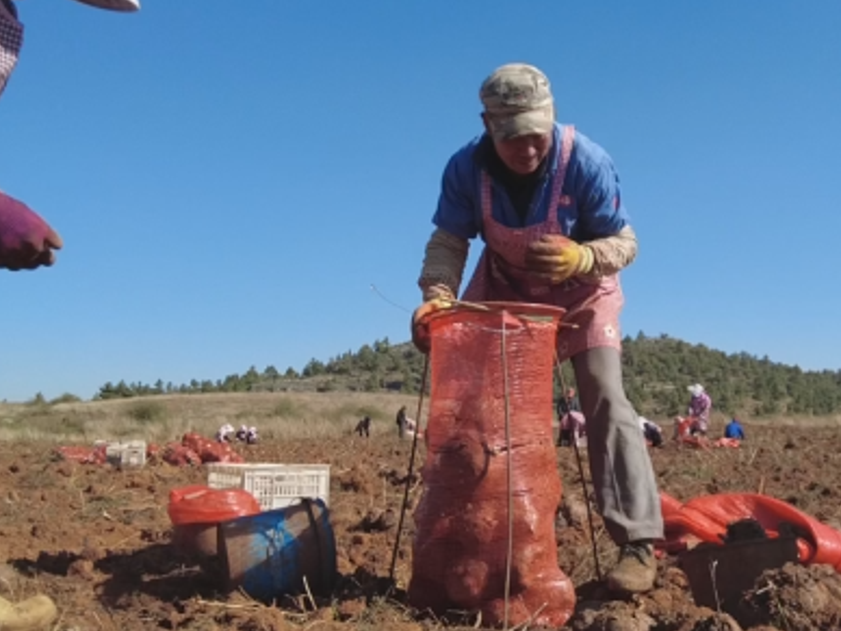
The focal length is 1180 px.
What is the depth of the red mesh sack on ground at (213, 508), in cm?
418.4
